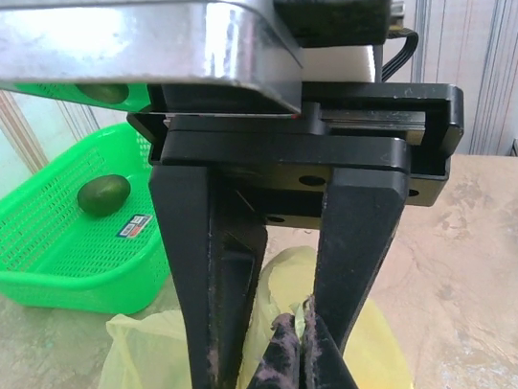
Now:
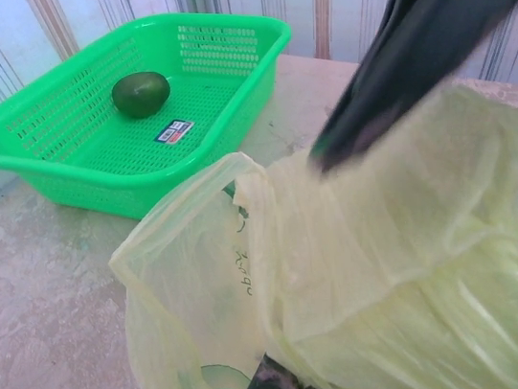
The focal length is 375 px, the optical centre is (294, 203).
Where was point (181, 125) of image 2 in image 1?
[141, 219]
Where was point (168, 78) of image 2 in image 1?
[128, 177]
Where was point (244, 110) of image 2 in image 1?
hidden
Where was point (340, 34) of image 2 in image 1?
hidden
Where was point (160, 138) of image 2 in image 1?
[121, 233]
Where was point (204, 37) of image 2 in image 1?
hidden
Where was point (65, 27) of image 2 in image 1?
[35, 144]
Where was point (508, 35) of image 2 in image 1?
hidden
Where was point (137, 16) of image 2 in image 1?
[101, 126]
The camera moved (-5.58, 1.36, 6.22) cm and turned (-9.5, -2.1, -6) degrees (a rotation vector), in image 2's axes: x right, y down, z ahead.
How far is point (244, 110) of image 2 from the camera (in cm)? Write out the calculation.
Same point in image 1: hidden, so can't triangulate
Depth: about 45.1 cm
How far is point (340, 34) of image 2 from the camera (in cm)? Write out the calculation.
Same point in image 1: hidden, so can't triangulate
Depth: about 67.8 cm
